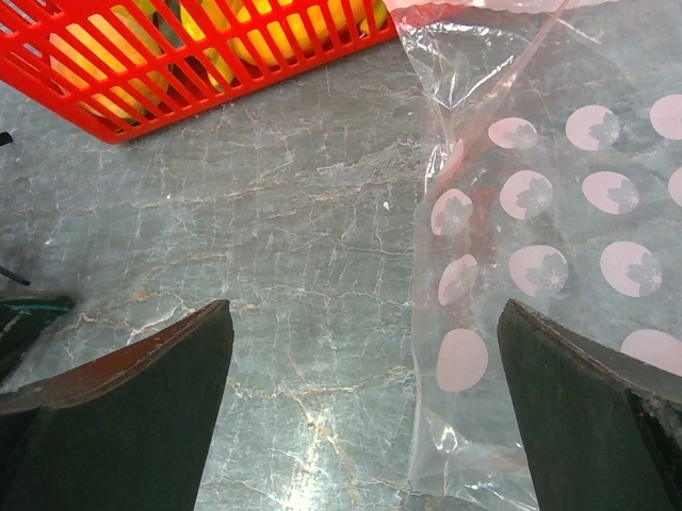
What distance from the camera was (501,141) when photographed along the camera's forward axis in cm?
23.6

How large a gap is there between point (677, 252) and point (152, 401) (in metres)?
0.208

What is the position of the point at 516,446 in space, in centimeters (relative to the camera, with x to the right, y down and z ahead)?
(6.4, 6.9, 16.3)

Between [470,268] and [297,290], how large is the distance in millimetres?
124

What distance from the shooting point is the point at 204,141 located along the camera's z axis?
36.8cm

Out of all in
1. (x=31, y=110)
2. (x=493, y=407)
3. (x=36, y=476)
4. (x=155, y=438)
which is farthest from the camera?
(x=31, y=110)

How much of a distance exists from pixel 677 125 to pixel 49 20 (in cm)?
34.5

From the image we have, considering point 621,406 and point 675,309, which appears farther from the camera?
point 675,309

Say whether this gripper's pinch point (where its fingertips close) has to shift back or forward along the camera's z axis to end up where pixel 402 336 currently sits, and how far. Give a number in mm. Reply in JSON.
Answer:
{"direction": "forward", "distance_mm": 114}

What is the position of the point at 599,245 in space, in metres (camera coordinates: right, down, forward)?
(0.115, -0.005, 0.197)

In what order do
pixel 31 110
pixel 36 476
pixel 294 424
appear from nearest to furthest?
pixel 36 476 < pixel 294 424 < pixel 31 110

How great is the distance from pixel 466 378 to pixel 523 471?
0.037 m

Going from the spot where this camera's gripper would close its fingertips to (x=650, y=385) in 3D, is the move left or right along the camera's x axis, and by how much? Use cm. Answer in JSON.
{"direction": "right", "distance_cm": 4.5}

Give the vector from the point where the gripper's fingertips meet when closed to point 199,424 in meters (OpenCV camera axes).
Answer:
(-0.044, 0.027, -0.028)

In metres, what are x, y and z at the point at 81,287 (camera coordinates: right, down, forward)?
(-0.187, 0.024, 0.344)

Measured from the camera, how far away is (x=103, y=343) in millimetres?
319

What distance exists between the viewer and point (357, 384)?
0.851ft

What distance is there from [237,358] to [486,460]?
0.170 m

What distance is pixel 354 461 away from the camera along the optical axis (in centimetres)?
24.4

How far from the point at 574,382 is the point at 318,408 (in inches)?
7.48

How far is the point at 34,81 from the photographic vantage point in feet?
1.011

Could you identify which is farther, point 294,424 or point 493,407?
point 294,424

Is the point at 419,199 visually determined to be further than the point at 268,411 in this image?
Yes

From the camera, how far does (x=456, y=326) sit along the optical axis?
19.0 centimetres

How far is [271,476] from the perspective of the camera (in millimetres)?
253

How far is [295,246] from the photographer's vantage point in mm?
307

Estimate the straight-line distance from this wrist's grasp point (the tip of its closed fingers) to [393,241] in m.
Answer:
0.144
